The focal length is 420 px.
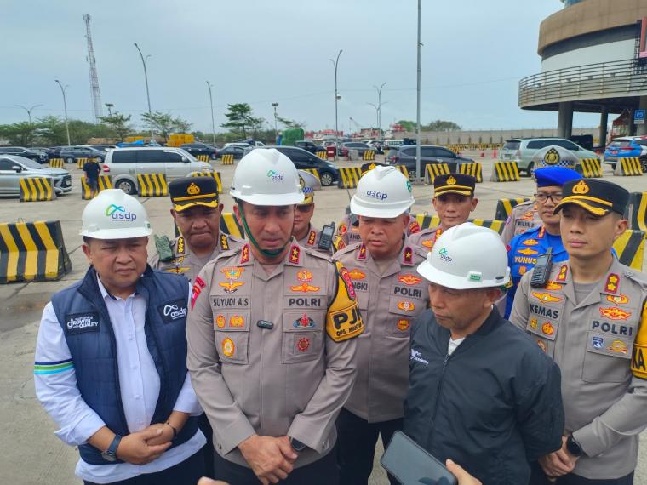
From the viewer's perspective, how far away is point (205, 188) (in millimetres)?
2912

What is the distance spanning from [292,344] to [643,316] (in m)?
1.46

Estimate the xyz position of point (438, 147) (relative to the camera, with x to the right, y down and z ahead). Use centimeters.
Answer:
(512, -424, 1886)

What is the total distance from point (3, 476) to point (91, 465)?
1643 mm

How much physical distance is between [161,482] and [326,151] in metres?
30.6

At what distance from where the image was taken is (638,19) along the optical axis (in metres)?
30.6

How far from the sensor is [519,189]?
1544 cm

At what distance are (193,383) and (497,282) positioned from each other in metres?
1.31

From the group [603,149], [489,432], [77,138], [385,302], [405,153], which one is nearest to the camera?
[489,432]

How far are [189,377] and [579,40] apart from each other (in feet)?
143

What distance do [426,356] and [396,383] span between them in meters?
0.56

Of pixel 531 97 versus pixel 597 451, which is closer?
pixel 597 451

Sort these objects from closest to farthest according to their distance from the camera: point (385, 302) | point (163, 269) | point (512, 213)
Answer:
point (385, 302) → point (163, 269) → point (512, 213)

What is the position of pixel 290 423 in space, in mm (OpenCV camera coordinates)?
(-136, 750, 1749)

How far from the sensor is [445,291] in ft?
5.51

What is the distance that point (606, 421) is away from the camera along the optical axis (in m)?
1.75

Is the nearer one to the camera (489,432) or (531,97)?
(489,432)

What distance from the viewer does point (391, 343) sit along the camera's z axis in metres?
2.27

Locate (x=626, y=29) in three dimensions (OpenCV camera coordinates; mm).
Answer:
(22885, -16126, 31891)

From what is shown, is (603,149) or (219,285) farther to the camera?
(603,149)

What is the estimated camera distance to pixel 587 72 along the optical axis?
3309 centimetres

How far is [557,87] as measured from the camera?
34.3 meters

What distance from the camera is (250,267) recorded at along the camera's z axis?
1.82 meters
